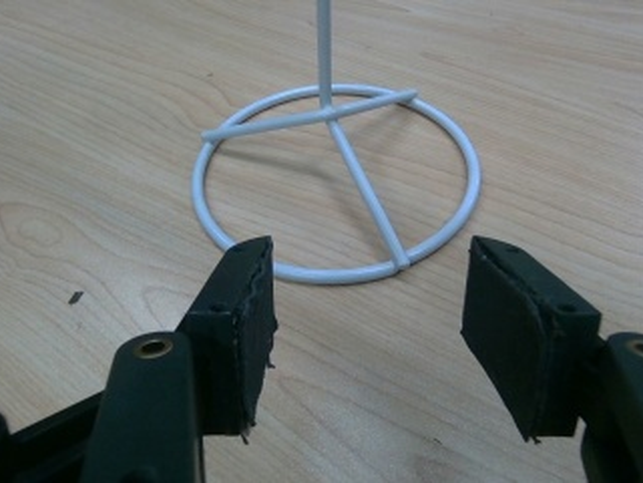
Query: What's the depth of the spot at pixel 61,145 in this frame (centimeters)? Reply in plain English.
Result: The z-distance from the camera to the spot at pixel 61,145 is 23.7 centimeters.
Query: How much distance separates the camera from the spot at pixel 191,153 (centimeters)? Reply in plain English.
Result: The spot at pixel 191,153 lies at roughly 22.6 centimeters from the camera.
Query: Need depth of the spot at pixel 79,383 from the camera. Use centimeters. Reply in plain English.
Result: The spot at pixel 79,383 is at a depth of 15.2 centimeters.
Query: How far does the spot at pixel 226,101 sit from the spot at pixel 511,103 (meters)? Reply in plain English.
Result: distance from the spot at pixel 511,103 to the spot at pixel 226,101 is roughly 0.162 meters
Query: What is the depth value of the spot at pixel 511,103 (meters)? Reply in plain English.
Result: The distance between the lens and the spot at pixel 511,103 is 0.240 meters.
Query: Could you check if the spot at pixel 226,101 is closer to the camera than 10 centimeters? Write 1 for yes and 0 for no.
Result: 0
